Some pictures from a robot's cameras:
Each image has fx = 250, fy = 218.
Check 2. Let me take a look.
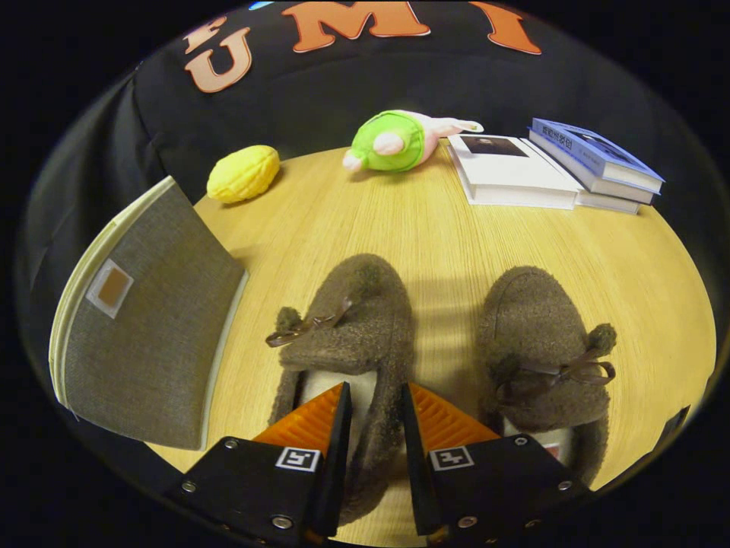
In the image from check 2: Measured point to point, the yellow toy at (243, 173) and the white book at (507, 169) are 18.6 inches apart.
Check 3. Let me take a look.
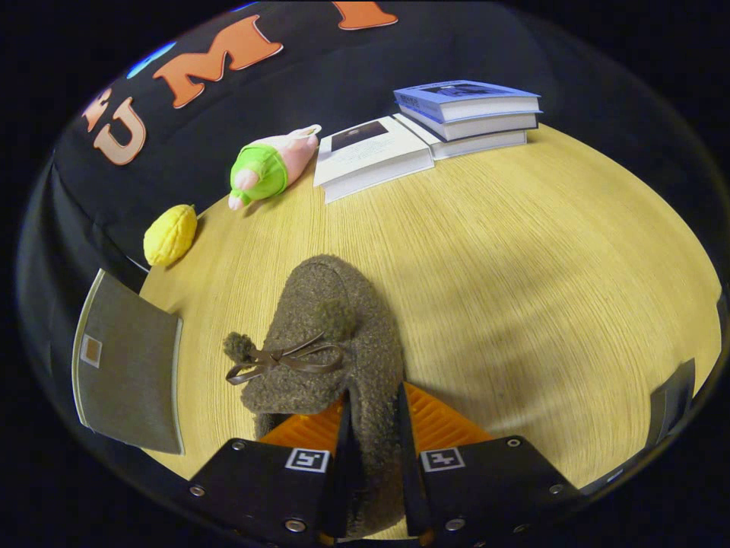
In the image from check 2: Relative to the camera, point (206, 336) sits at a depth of 8.4 inches.
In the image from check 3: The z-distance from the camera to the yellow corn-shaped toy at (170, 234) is 17.7 inches.
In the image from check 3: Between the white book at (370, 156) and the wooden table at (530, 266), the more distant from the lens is the white book.
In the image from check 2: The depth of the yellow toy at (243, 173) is 16.7 inches.
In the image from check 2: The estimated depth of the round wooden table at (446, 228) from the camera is 10.8 inches.
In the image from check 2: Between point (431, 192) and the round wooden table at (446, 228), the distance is 3.8 inches.
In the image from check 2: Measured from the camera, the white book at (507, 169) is 11.3 inches away.
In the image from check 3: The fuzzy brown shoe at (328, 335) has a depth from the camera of 5.3 inches.
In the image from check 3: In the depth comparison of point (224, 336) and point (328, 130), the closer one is point (224, 336).
